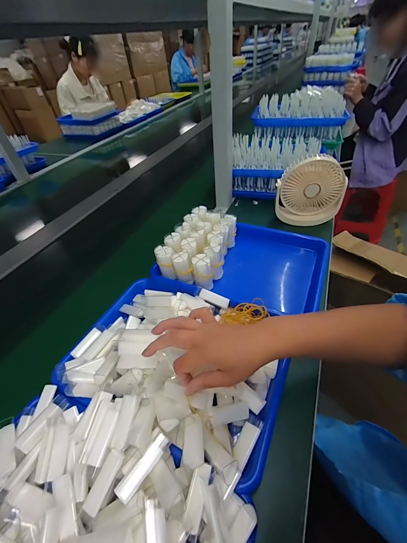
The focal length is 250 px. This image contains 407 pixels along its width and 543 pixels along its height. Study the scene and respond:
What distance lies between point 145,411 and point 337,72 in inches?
79.22

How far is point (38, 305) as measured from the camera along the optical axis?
611 mm

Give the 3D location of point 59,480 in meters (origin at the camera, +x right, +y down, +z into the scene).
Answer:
(-0.162, 0.237, 0.281)

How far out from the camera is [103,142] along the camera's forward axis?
1491 mm

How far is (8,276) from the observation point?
589mm

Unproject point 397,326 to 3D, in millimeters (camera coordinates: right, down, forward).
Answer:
(221, 63, 283)

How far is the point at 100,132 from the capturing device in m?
1.45

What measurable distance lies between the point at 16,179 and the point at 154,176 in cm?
101.8

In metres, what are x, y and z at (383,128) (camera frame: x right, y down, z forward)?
(0.829, -0.659, 1.145)

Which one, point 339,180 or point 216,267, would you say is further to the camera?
point 339,180

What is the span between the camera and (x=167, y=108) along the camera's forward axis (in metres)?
1.84

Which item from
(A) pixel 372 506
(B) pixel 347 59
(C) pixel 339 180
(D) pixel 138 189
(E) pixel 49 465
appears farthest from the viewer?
(D) pixel 138 189

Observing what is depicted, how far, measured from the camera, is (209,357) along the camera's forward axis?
0.938ft

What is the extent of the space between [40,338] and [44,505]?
1.257 ft

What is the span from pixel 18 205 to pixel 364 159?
1721 millimetres

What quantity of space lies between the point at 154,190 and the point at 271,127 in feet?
4.11

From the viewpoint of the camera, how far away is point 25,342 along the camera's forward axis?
0.56 m

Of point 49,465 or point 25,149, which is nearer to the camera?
point 49,465

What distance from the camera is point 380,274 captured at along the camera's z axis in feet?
2.57

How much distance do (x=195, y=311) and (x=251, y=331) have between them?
3.17 inches

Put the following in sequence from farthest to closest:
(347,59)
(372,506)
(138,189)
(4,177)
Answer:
1. (138,189)
2. (347,59)
3. (4,177)
4. (372,506)

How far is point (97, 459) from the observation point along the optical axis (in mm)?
275

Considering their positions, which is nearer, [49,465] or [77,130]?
[49,465]
